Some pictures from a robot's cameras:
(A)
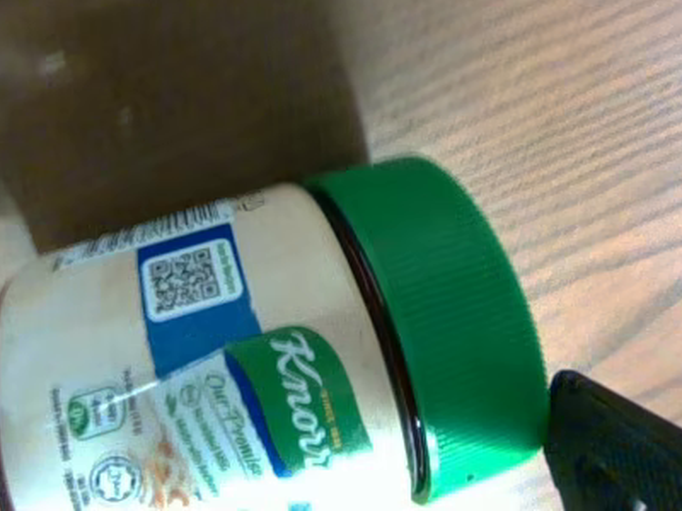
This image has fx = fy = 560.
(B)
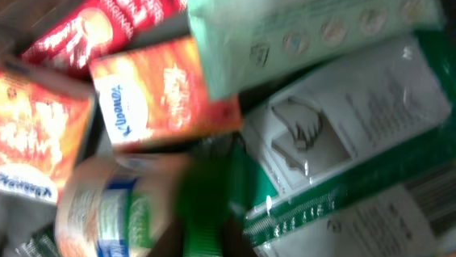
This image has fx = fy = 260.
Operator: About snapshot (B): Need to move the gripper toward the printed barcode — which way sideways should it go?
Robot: Right
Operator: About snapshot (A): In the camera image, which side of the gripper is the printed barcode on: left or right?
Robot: Left
